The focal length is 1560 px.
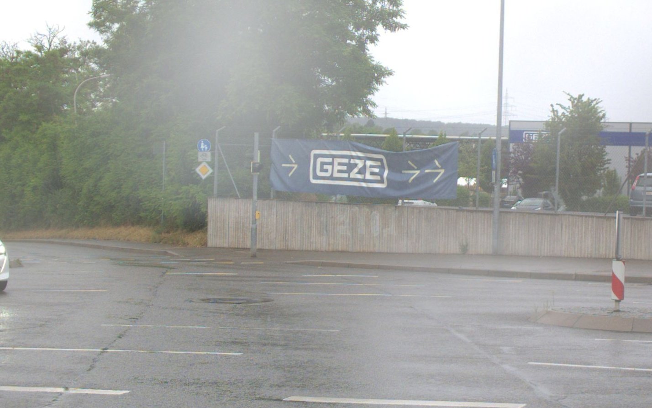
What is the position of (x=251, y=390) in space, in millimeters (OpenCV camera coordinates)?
(-591, 1475, 12449)

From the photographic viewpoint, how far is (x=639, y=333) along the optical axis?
18.6 meters

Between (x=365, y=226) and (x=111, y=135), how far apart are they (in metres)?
31.2

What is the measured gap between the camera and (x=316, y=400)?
1181cm

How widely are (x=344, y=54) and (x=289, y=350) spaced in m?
32.7

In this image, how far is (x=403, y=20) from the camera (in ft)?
166

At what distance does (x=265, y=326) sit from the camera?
1876 centimetres

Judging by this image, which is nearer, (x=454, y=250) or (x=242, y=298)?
(x=242, y=298)

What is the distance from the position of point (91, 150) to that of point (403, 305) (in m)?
53.1

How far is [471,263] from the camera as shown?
35761 millimetres

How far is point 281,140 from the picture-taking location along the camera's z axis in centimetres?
4982

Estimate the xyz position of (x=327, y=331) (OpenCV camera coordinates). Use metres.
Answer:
(0.01, 1.48, 18.28)

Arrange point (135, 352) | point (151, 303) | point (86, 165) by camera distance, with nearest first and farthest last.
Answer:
point (135, 352)
point (151, 303)
point (86, 165)

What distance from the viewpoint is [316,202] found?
4435cm

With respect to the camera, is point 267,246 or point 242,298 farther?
point 267,246

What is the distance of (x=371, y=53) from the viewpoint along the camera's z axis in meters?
52.5

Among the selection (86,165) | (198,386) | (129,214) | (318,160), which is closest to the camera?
(198,386)

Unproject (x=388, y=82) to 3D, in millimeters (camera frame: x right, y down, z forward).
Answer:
(1972, -3772, 49143)

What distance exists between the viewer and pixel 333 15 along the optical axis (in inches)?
1902

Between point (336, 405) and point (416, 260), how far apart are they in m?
25.3

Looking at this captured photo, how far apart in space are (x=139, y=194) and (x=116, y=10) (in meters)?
9.78

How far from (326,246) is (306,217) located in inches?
45.8
